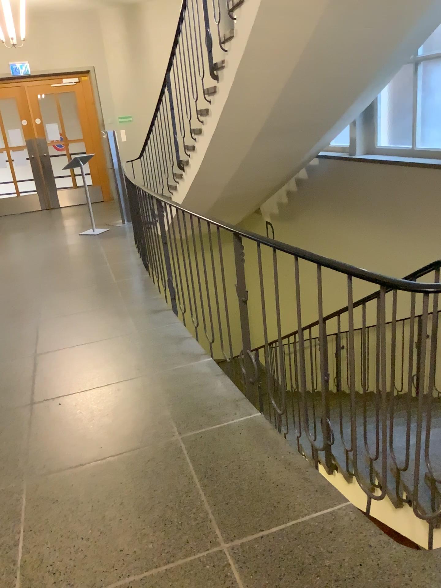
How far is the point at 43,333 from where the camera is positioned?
3.68m

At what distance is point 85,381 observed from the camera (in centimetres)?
290

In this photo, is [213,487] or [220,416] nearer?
[213,487]

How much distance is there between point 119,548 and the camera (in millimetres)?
1718

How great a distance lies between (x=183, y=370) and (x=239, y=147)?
8.58 feet

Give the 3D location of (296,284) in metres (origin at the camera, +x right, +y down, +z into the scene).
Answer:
(0.31, -0.01, 1.97)

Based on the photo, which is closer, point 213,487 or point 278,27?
point 213,487

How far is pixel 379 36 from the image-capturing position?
3422mm

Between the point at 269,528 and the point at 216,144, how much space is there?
3.74 metres

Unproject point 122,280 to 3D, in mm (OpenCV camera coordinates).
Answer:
(-943, -71, 4707)

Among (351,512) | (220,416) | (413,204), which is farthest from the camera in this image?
(413,204)

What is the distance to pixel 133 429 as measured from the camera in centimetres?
239

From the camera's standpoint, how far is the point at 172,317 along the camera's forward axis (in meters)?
3.68

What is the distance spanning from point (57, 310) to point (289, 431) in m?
2.14

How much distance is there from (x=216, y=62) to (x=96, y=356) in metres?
2.56

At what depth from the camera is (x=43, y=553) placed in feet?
5.71

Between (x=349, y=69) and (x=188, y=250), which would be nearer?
(x=188, y=250)

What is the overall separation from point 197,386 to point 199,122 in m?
2.83

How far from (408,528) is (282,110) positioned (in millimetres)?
3253

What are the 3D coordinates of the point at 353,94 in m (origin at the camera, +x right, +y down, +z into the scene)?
(1.14, -1.64, 4.14)

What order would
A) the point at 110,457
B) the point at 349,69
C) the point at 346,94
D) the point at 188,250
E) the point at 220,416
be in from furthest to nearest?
the point at 346,94 → the point at 349,69 → the point at 188,250 → the point at 220,416 → the point at 110,457

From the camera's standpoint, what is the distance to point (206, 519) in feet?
5.94

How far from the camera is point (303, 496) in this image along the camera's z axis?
186cm
